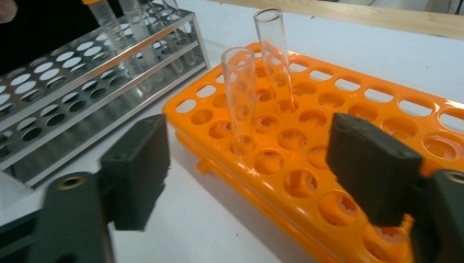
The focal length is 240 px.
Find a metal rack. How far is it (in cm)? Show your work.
Position in the image: (94, 92)
Edges: (64, 46), (118, 125)
Apparent span = sqrt((118 - 64)^2 + (125 - 46)^2) = 96 px
Actual span ≈ 11.0 cm
Distance from the camera = focal length * actual span / apparent span = 240 * 11.0 / 96 = 27.5 cm
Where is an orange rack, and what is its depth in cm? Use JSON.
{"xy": [280, 175], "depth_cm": 13.6}
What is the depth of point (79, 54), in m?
0.250
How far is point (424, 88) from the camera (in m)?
0.222
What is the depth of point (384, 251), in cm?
10.3
